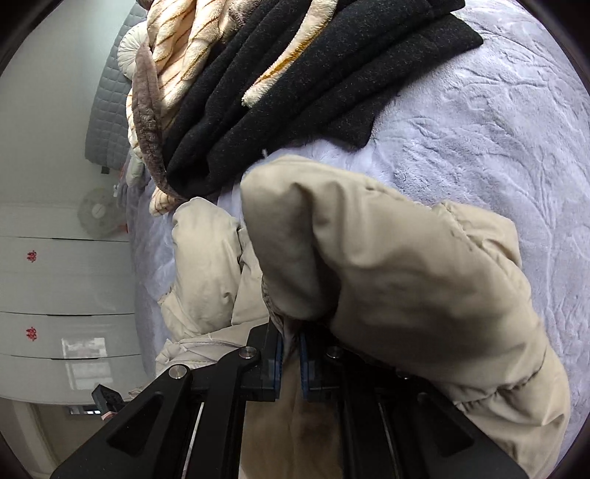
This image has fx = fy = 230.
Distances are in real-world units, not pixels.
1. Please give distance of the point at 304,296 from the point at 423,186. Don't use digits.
ten centimetres
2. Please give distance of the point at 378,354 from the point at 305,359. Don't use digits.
three centimetres
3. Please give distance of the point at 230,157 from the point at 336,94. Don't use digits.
twelve centimetres
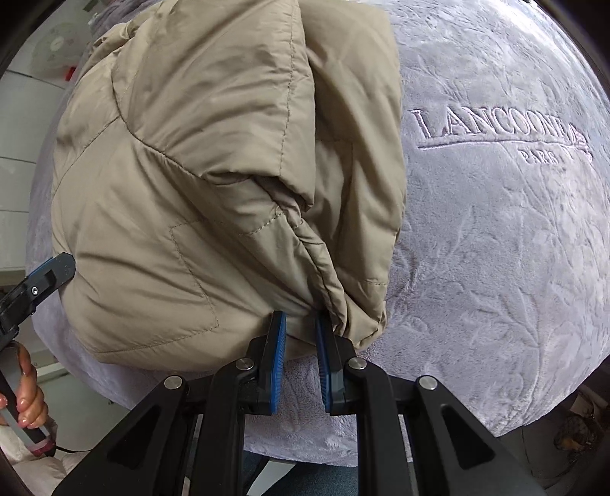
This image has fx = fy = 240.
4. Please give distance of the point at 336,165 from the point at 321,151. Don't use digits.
one centimetre
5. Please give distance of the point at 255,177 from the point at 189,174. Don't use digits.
three centimetres
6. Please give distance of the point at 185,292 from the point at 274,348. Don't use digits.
five centimetres
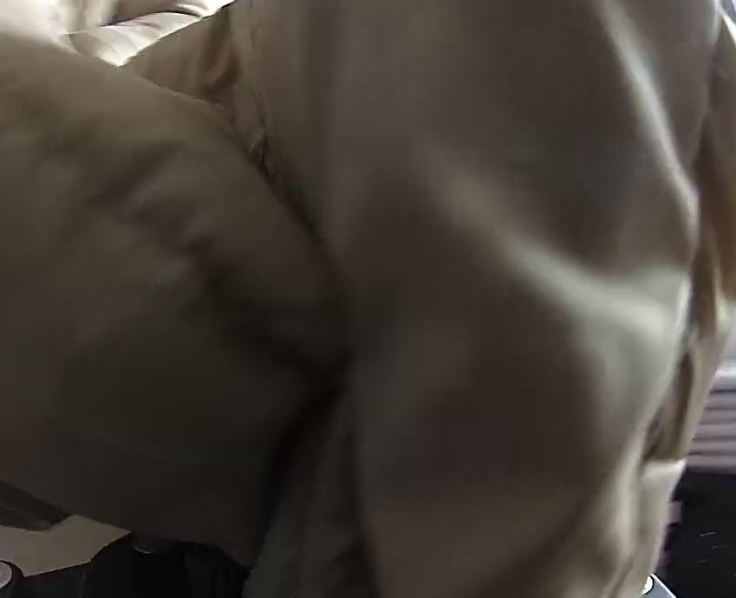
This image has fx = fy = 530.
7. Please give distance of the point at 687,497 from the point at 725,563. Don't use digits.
thirteen centimetres
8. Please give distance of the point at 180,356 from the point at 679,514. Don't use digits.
ninety centimetres
